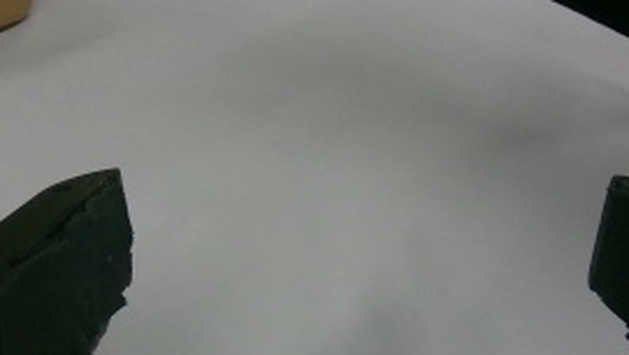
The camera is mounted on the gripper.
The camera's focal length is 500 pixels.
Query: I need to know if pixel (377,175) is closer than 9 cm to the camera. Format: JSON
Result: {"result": false}
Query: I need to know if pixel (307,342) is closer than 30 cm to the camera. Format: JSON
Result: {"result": true}
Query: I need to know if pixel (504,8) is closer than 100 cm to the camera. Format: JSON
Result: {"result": true}
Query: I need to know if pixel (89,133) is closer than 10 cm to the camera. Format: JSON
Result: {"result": false}
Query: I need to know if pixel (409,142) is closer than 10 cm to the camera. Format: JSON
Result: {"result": false}
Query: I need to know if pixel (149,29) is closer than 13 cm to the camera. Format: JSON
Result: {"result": false}
